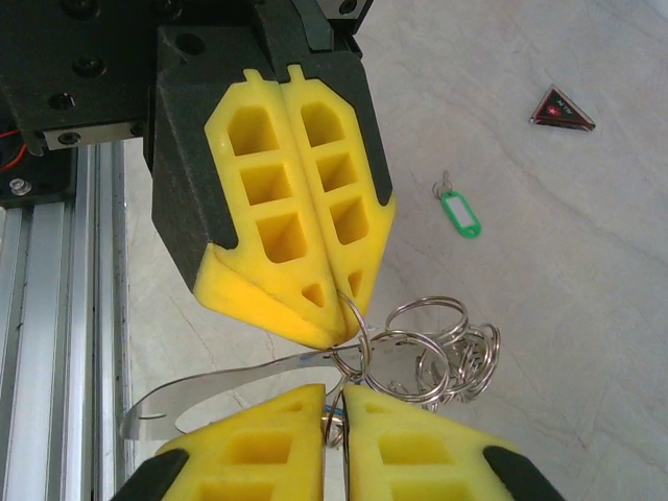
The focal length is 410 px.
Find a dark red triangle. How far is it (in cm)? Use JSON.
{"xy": [562, 108], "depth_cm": 43.3}
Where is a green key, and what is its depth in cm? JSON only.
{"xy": [457, 217], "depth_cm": 35.1}
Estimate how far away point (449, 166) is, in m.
0.384
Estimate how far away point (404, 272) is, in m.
0.321
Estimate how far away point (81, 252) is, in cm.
30.3
